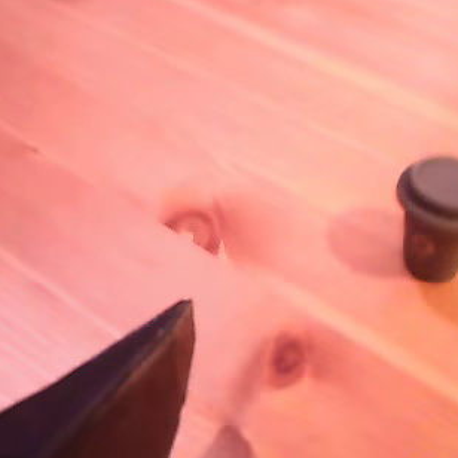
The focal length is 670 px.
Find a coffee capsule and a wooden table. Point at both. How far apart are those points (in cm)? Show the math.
Coffee capsule: at (446, 219), depth: about 22.7 cm
Wooden table: at (55, 73), depth: about 34.5 cm
Gap in the image plane: about 18.9 cm
Depth gap = 34.5 - 22.7 = 11.8 cm
Straight-line distance = sqrt(gap in the image plane^2 + depth gap^2) = sqrt(18.9^2 + 11.8^2) = 22.3 cm
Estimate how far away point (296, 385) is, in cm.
21.8
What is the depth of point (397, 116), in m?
0.334
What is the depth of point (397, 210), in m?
0.284
